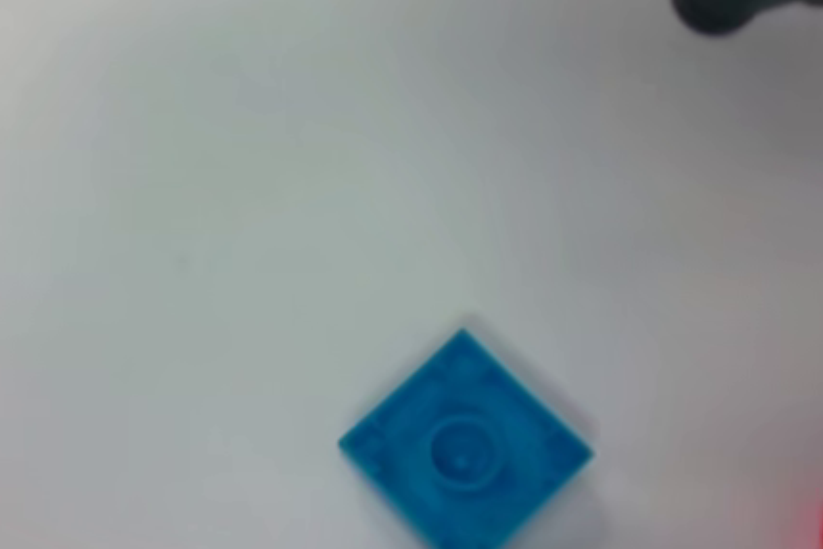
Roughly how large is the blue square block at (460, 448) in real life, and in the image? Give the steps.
True size: about 3.1 cm
Edges: (400, 388), (529, 517)
Apparent size = sqrt((529 - 400)^2 + (517 - 388)^2) = 182 px
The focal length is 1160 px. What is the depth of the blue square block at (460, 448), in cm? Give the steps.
Distance from the camera = focal length * true size / apparent size = 1160 * 3.1 / 182 = 19.8 cm
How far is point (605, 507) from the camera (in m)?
0.21
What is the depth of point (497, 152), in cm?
23.7
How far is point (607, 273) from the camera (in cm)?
22.3
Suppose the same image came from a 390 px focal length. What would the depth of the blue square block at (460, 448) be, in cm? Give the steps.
Distance from the camera = focal length * true size / apparent size = 390 * 3.1 / 182 = 6.6 cm
